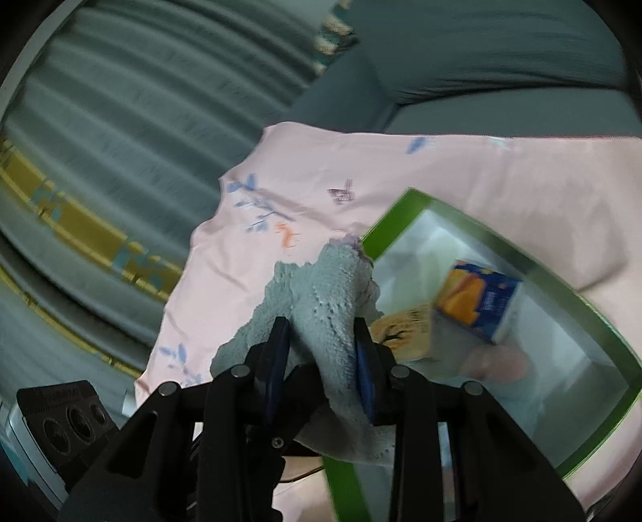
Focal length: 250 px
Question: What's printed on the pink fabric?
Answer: The pink fabric has small blue leafy sprigs and a few other little motifs printed on it.

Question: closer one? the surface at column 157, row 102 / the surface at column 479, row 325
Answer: The surface at column 479, row 325

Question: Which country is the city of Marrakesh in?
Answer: Morocco

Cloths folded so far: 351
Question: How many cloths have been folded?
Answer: 351 cloths

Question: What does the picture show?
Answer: A black gripper holds a pale grey-blue cloth near a green-rimmed container with a few items in it, on pink printed fabric in front of a teal-grey sofa and curtain.

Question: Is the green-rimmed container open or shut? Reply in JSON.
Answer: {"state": "open"}

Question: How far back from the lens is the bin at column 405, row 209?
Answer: 25 cm

